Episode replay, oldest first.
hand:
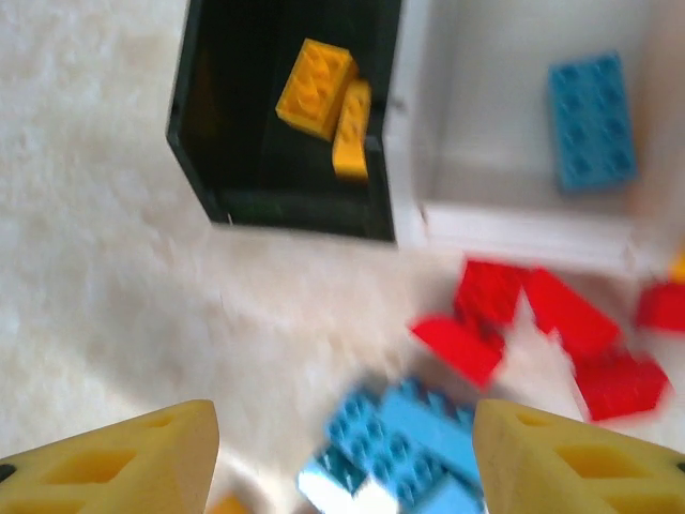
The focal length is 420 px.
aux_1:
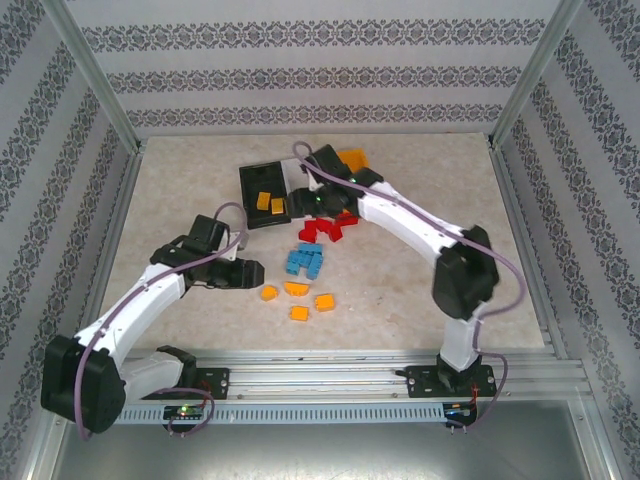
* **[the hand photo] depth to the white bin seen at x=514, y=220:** 7.6 inches
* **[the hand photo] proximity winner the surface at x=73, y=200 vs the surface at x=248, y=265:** the surface at x=248, y=265
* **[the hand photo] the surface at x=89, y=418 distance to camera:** 13.0 inches
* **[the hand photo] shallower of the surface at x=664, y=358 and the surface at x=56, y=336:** the surface at x=664, y=358
